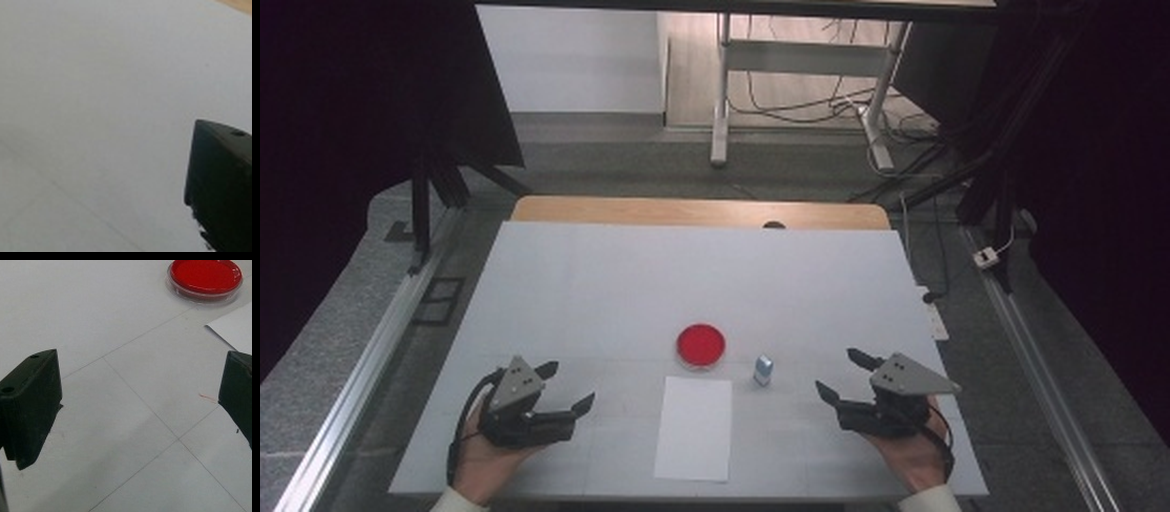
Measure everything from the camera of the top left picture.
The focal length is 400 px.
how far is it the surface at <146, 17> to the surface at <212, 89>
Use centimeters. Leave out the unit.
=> 10.0
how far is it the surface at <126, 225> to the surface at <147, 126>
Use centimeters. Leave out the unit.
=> 7.9
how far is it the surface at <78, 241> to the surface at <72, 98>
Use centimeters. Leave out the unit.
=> 10.5
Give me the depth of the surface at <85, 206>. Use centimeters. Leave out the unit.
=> 20.9
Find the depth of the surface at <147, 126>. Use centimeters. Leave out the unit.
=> 26.8
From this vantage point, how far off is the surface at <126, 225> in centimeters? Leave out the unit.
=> 20.9
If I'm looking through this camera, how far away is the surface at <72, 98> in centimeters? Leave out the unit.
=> 26.7
